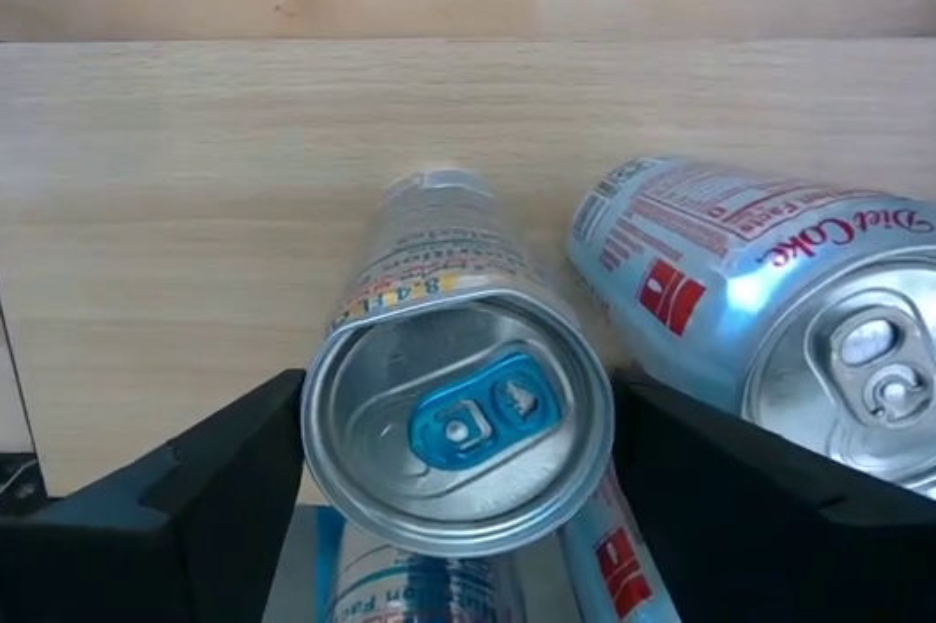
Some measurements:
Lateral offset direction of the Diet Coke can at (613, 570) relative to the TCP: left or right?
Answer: Right
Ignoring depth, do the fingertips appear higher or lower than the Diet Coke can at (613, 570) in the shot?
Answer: Higher
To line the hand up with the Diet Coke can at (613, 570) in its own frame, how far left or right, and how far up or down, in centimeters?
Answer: Right: 4.3 centimeters and down: 6.4 centimeters
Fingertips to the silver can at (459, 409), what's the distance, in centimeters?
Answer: 1.4 centimeters
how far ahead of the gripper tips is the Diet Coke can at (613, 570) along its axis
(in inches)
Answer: 0.9 inches
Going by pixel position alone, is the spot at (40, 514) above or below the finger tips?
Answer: Below
